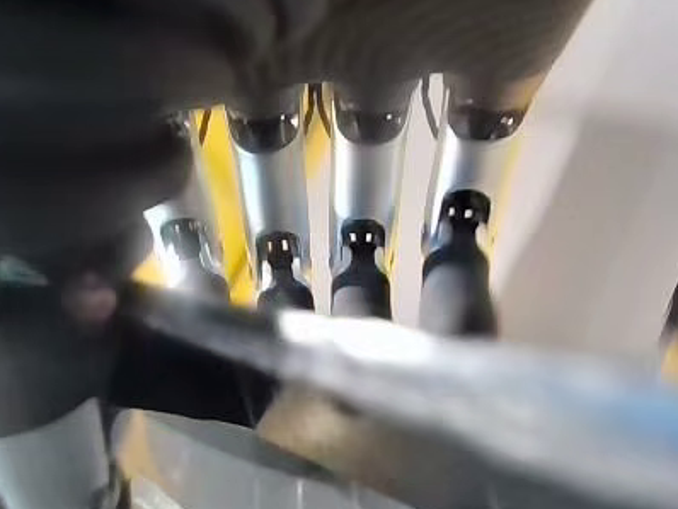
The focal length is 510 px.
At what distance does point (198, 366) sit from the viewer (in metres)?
0.078

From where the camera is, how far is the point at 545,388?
6.2 centimetres

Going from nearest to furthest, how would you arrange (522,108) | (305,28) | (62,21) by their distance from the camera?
1. (62,21)
2. (305,28)
3. (522,108)

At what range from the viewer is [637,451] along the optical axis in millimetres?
55

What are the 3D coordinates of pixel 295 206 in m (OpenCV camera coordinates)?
(-0.012, -0.012, 0.140)

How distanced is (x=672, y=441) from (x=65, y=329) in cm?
6.6

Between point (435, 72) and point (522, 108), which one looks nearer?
point (435, 72)

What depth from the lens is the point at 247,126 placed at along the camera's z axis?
120 mm

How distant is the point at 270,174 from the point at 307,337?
0.066 metres

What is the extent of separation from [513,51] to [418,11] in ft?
0.059

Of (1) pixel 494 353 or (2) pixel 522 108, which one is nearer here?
(1) pixel 494 353

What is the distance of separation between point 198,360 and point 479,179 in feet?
0.258

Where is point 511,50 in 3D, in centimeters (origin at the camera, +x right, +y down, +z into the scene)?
(2.3, -2.6, 7.5)

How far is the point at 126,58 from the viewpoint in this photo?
46mm

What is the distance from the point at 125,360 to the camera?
0.073 meters

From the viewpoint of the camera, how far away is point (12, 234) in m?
0.046

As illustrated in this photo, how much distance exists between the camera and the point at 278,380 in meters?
0.077

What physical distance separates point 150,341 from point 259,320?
1.6cm

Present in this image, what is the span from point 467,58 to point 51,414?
0.069m

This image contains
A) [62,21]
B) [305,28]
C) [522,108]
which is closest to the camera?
[62,21]

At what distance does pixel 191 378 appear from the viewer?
0.078 metres

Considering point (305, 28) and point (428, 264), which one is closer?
point (305, 28)

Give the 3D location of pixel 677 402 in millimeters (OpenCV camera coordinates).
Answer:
(38, 17, 59)
